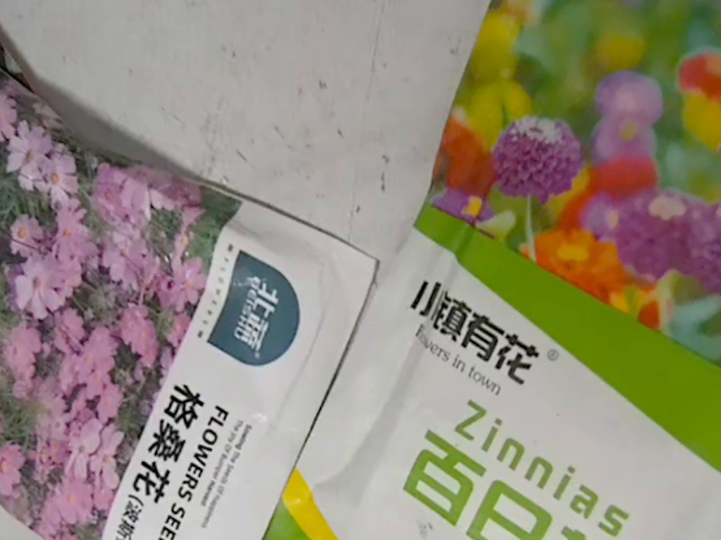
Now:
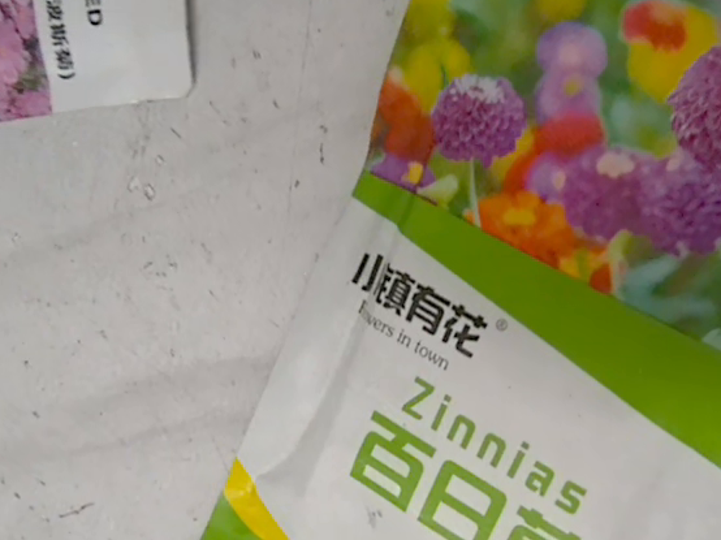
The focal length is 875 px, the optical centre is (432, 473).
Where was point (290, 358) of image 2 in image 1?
[347, 376]
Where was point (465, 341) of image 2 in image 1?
[517, 369]
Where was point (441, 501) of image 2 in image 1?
[489, 518]
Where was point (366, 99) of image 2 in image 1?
[429, 134]
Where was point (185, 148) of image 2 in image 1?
[249, 171]
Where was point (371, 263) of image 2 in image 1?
[429, 290]
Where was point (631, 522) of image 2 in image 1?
out of view
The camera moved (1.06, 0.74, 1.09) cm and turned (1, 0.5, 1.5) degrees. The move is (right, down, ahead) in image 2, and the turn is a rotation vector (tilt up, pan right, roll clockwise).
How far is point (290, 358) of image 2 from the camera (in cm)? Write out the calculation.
Match in image 1: (347, 376)
Lens distortion: small, but non-square pixels can throw off triangulation
Depth ≈ 21.5 cm
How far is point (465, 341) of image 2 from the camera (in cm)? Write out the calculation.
Match in image 1: (517, 369)
Lens distortion: small, but non-square pixels can throw off triangulation
Depth ≈ 19.7 cm
